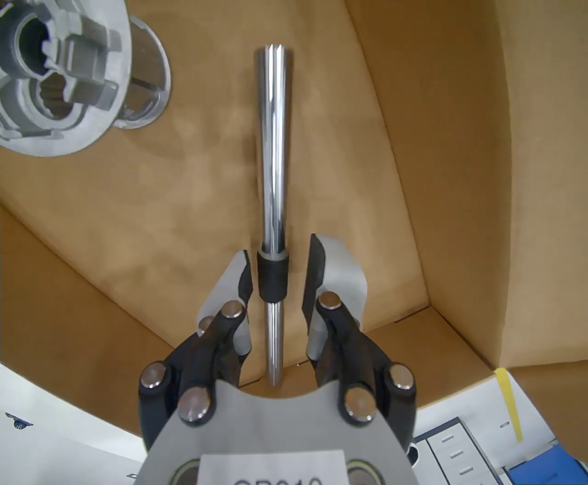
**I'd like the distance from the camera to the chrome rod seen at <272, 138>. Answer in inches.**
3.4

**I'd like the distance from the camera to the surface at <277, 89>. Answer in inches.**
3.0

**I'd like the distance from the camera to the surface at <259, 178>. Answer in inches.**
3.8

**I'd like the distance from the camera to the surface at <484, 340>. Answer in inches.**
4.7

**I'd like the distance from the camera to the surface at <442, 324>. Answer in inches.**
6.2

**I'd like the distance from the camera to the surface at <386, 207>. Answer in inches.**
5.1

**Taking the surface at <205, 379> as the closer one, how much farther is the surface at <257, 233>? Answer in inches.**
2.6

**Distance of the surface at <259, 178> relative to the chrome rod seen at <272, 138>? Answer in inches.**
0.7

